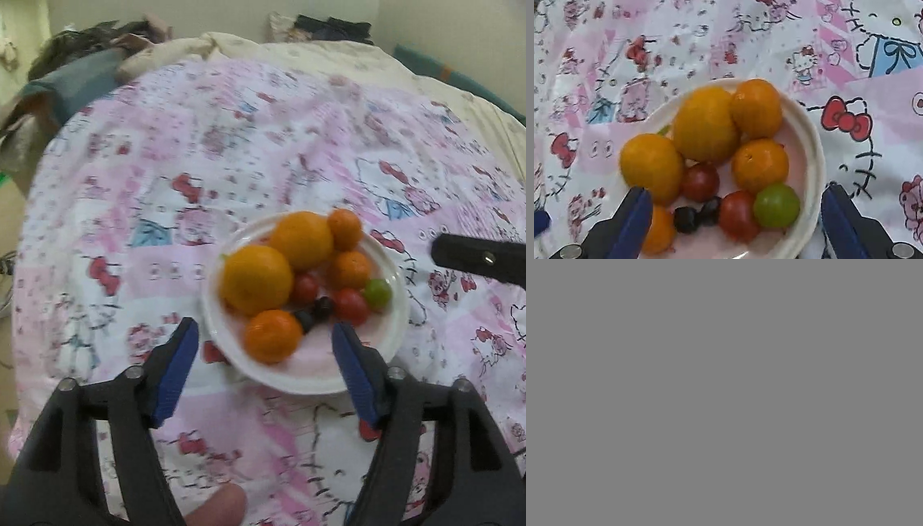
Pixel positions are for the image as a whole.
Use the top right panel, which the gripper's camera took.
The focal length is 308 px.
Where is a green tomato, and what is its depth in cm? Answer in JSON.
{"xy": [776, 205], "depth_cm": 19.8}
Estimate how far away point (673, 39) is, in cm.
34.6
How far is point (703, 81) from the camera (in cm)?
30.0
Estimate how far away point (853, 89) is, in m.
0.233
